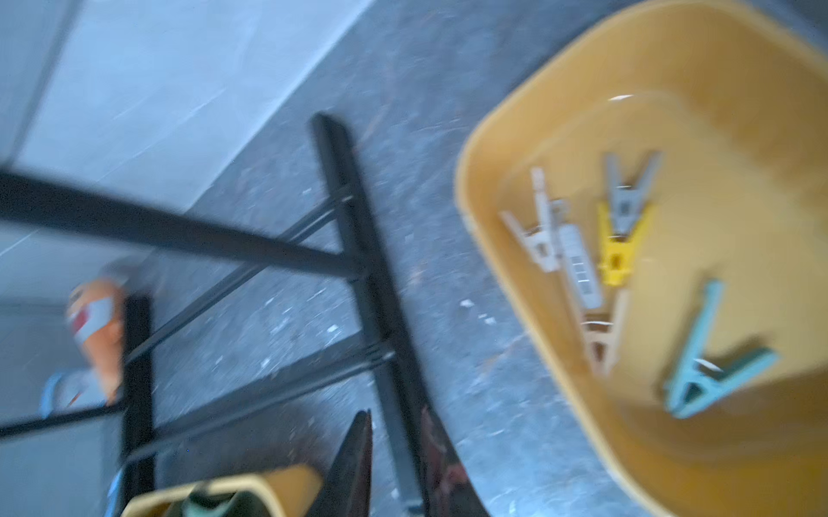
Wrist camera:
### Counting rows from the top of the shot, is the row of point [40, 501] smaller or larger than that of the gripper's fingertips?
larger

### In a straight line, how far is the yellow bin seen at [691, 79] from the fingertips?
10.2 inches

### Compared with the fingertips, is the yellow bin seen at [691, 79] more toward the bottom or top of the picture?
top

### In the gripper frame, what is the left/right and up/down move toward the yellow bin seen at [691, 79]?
right by 7.3 inches; up by 4.0 inches

